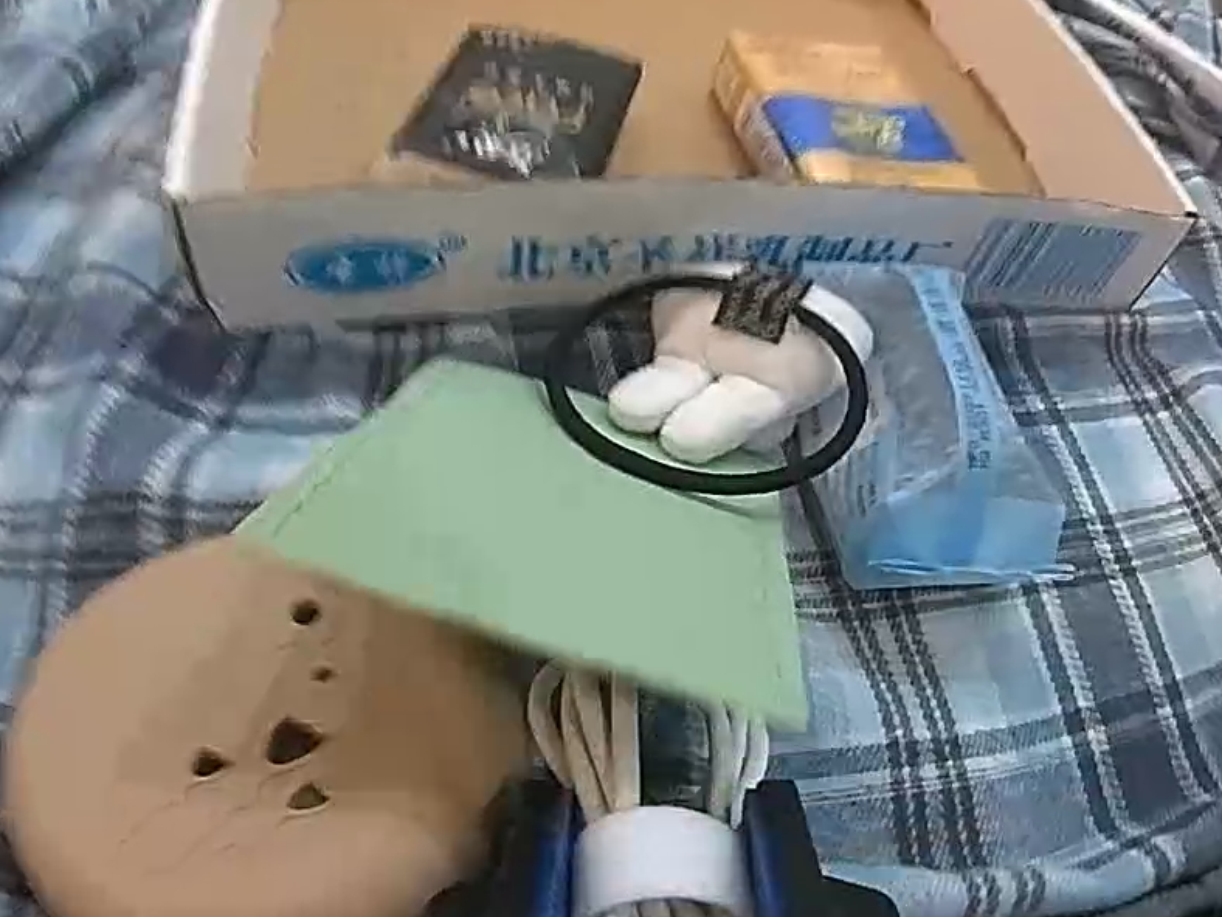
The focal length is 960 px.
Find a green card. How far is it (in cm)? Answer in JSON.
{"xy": [455, 506], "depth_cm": 13.6}
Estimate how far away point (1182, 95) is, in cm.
28.4
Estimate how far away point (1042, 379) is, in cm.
22.5
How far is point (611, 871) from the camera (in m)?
0.103
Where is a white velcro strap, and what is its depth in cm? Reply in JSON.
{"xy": [653, 849], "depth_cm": 10.5}
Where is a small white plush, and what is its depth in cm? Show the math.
Position in the image: (714, 394)
Edge pixels: (623, 377), (839, 372)
Apparent size = √((839 - 623)² + (377 - 372)²) = 216 px
True size ≈ 4.1 cm
Depth = focal length × true size / apparent size = 960 × 4.1 / 216 = 18.2 cm
